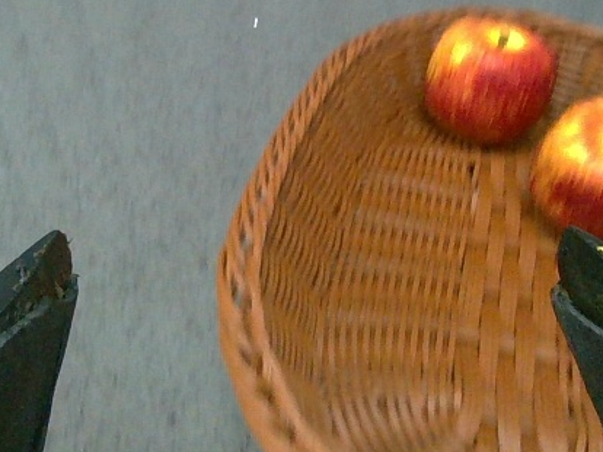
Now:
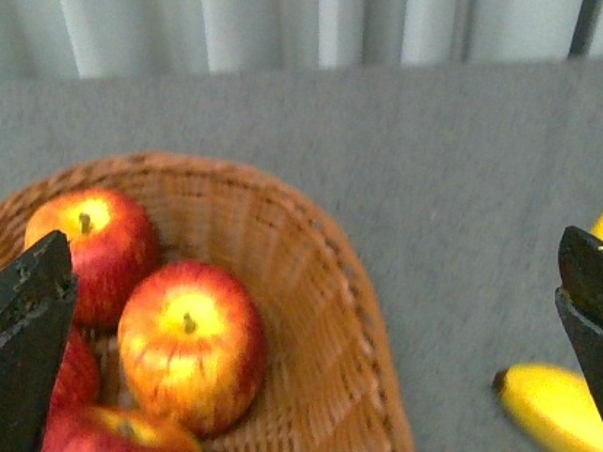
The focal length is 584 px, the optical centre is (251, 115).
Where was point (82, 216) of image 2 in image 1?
[501, 35]
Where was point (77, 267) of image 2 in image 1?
[504, 70]
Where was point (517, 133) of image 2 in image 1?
out of view
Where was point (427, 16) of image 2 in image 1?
out of view
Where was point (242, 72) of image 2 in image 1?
out of view
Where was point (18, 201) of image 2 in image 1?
[418, 22]
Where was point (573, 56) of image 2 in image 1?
out of view
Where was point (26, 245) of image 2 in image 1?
[443, 50]
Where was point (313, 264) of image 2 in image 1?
out of view
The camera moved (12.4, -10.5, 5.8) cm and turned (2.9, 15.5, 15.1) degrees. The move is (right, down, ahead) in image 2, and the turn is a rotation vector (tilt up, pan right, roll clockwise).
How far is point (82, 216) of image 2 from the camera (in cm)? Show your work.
Same point in image 1: (501, 35)
Lens distortion: small
Without the rotation = (501, 35) rotated by (-2.9, -15.5, -15.1) degrees = (307, 31)
Shift in x = 307 - 82 = 225 px
Pixels from centre = 307 - 251 = 56 px
Depth = (focal length × move right - pixels from centre × move ahead) / shift = (584 × 12.4 - 56 × 5.8) / 225 = (7241.6 - 324.8) / 225 = 6916.8 / 225 = 30.7 cm
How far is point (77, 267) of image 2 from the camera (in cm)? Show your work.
Same point in image 1: (504, 70)
Lens distortion: small
Without the rotation = (504, 70) rotated by (-2.9, -15.5, -15.1) degrees = (318, 62)
Shift in x = 318 - 77 = 241 px
Pixels from centre = 318 - 251 = 67 px
Depth = (focal length × move right - pixels from centre × move ahead) / shift = (584 × 12.4 - 67 × 5.8) / 241 = (7241.6 - 388.6) / 241 = 6853 / 241 = 28.4 cm
